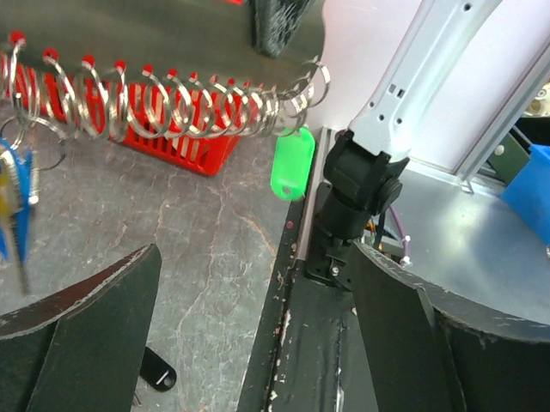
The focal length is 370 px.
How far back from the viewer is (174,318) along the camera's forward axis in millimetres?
358

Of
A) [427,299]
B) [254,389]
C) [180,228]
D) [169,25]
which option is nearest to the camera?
[427,299]

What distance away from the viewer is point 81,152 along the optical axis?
501 mm

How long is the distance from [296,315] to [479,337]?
34.9 cm

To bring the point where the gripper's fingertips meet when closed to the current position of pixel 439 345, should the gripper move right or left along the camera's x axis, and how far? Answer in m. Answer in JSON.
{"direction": "right", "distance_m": 0.042}

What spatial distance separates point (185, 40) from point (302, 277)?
355 mm

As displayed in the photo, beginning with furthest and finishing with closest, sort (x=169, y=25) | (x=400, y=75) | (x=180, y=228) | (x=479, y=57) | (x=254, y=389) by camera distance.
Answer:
1. (x=479, y=57)
2. (x=180, y=228)
3. (x=400, y=75)
4. (x=254, y=389)
5. (x=169, y=25)

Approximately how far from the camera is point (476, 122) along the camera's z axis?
27.65 inches

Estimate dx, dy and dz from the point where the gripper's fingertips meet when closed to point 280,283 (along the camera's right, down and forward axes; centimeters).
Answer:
(1.4, 7.2, 28.4)

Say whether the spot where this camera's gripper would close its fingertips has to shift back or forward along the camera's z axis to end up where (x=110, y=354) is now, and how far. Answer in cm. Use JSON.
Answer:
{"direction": "back", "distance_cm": 5.4}

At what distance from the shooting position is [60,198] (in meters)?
0.43

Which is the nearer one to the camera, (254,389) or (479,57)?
(254,389)

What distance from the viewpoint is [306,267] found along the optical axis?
0.45 meters

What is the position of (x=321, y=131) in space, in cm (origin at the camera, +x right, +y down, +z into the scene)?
(9.3, -14.9, 75.2)

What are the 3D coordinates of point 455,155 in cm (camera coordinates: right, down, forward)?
(35.7, -9.9, 74.8)

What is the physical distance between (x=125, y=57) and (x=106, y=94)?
0.01 meters

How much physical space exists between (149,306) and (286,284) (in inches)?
12.39

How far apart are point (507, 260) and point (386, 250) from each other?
0.721 feet

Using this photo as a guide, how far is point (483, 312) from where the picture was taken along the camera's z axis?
8.4 cm

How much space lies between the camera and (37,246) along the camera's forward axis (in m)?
0.37

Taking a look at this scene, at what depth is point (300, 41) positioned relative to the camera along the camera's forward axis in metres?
0.17

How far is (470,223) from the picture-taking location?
25.22 inches

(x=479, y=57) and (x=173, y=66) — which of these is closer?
(x=173, y=66)

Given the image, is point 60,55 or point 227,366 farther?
point 227,366

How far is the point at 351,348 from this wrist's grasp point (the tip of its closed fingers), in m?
0.28

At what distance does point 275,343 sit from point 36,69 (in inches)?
13.14

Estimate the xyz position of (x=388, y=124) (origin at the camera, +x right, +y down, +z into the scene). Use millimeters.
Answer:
(115, -84, 385)
